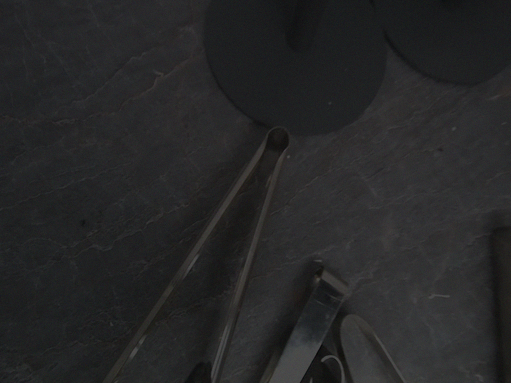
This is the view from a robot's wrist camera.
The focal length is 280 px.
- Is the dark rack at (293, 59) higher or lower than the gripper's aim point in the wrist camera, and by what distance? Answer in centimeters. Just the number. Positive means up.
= +9.4
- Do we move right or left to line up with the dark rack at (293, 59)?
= right
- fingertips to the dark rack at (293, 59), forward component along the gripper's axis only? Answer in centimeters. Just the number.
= 17.4
